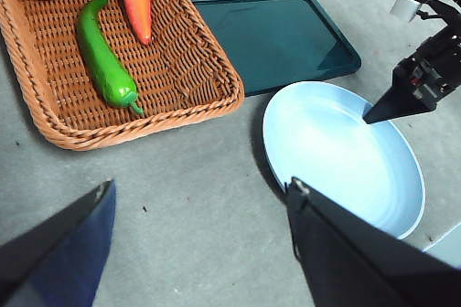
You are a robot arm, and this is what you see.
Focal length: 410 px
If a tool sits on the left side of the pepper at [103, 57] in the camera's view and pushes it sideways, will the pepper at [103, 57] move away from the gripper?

no

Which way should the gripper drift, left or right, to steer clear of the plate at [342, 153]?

left

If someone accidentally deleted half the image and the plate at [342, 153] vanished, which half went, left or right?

right

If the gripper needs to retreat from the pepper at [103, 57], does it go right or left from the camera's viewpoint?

right

